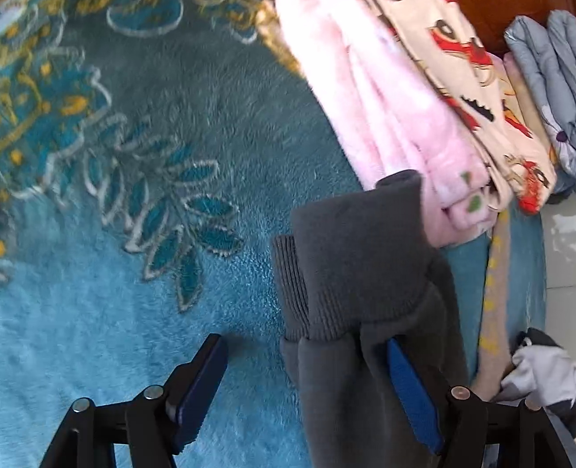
**Question:** Point to a teal flowered blanket, then give the depth in cm.
**Answer:** 121,263, 10.4 centimeters

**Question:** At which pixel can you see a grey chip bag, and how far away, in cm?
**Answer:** This image doesn't seem to have a grey chip bag in it.

**Question:** Estimate the camera's range to the surface at 95,216. Answer in a sentence.
**Answer:** Its depth is about 10.1 centimeters.

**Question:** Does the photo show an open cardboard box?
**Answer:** No.

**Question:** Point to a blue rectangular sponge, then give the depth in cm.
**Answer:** I don't see the blue rectangular sponge anywhere in the frame.

**Question:** Any folded pink blanket in view?
**Answer:** Yes.

